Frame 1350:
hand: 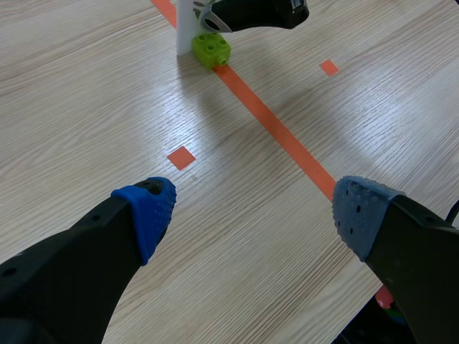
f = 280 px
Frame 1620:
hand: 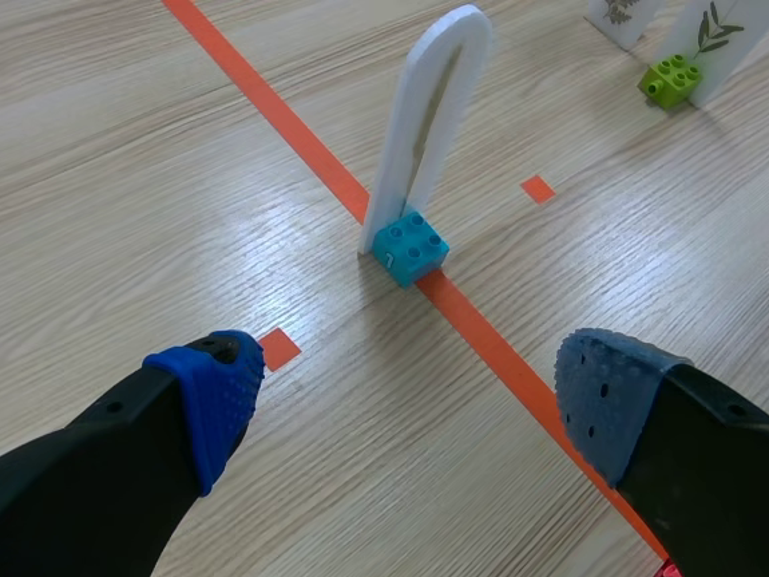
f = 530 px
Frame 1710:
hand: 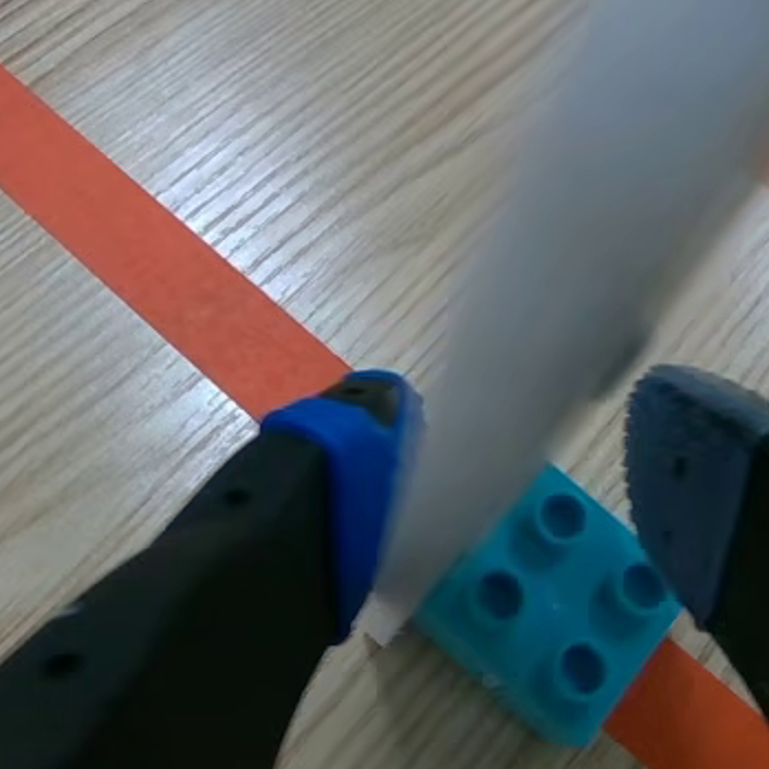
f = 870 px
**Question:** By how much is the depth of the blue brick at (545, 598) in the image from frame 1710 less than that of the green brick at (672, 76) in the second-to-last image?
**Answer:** 27.0 cm

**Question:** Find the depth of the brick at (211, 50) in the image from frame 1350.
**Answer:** 30.5 cm

